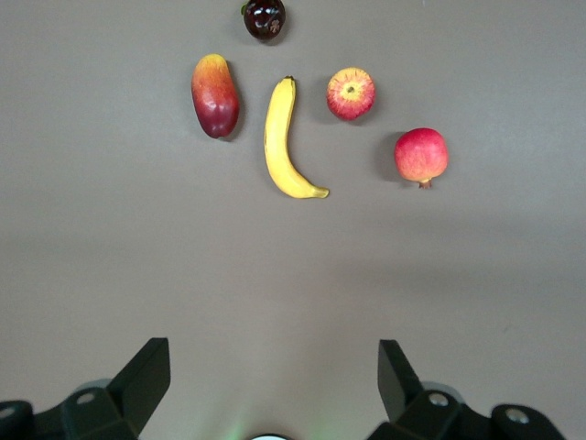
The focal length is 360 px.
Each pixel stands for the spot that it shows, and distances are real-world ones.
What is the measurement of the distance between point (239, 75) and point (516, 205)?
489 millimetres

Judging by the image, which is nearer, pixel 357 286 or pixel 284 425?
pixel 357 286

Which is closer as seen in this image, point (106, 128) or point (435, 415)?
point (435, 415)

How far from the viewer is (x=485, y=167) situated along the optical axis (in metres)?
0.557

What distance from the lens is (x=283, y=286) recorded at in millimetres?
618

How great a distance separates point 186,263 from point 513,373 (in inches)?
23.78

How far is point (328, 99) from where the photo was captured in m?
0.507

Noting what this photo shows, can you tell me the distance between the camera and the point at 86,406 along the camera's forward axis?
100 mm

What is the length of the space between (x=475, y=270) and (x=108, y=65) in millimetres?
690

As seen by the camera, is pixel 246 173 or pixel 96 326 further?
pixel 96 326

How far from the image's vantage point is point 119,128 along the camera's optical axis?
1.929ft

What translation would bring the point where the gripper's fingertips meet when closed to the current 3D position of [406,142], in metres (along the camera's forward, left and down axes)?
(0.341, -0.168, -0.178)

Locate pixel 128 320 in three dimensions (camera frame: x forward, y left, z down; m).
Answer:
(0.651, 0.309, 0.178)

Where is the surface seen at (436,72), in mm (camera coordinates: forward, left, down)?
(538, -214, -230)

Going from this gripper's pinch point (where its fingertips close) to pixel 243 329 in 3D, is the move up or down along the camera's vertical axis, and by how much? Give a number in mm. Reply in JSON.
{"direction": "down", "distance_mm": 128}

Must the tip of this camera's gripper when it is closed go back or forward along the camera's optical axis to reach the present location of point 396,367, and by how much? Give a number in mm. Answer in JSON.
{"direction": "back", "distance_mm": 39}

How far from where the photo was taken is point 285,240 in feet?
1.979

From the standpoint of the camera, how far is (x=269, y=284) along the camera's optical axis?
0.619m

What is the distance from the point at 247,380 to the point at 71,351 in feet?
1.120

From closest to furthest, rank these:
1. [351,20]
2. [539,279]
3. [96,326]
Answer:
1. [351,20]
2. [539,279]
3. [96,326]

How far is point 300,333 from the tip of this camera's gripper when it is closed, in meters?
0.486

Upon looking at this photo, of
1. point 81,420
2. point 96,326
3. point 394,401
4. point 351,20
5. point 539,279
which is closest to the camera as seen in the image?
point 81,420

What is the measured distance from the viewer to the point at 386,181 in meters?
0.573

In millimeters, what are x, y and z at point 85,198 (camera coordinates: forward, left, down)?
(614, 366, -44)

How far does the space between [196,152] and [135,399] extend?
512 mm

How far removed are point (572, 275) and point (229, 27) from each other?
68.1cm

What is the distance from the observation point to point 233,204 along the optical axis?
1.965 ft
